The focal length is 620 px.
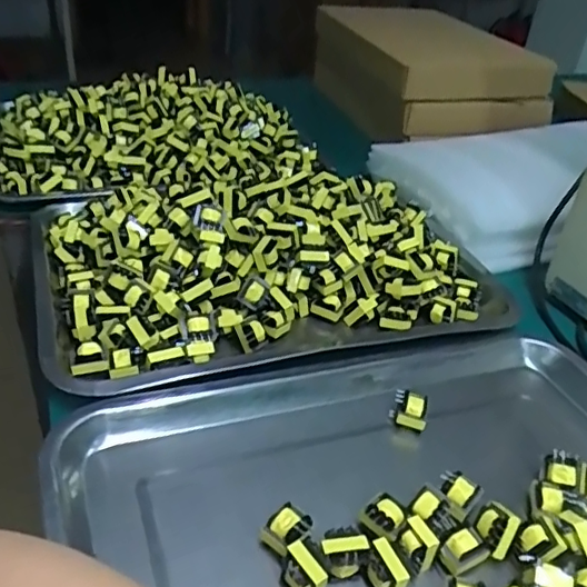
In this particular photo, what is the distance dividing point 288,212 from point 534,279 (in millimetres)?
253

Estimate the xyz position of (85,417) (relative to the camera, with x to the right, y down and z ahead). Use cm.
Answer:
(-12.6, 7.5, 37.6)

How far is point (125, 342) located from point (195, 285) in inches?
2.78

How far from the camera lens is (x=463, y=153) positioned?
0.71 m

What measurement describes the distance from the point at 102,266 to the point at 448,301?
0.28 meters

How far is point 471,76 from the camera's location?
0.75 metres

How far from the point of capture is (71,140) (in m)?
0.65

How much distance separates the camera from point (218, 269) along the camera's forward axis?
18.53 inches

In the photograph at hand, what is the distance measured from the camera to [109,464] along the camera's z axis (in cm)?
37.0

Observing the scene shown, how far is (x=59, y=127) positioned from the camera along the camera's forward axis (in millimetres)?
657

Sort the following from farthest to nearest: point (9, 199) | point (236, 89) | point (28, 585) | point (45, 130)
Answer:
point (236, 89), point (45, 130), point (9, 199), point (28, 585)

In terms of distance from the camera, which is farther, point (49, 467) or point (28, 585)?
point (49, 467)

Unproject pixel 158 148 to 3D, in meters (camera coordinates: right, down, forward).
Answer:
(-0.145, -0.156, 0.665)

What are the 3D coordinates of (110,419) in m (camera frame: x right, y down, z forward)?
(-0.112, 0.078, 0.381)

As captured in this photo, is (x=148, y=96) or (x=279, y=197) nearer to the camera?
(x=279, y=197)

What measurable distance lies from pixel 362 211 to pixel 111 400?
0.28 metres

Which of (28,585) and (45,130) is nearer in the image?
(28,585)

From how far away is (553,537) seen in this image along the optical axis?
1.107 feet

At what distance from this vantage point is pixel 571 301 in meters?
0.54

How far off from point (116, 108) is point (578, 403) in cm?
54.1

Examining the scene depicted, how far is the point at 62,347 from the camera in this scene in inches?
17.60

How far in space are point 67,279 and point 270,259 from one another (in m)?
0.16

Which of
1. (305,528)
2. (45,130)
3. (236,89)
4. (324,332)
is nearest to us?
(305,528)
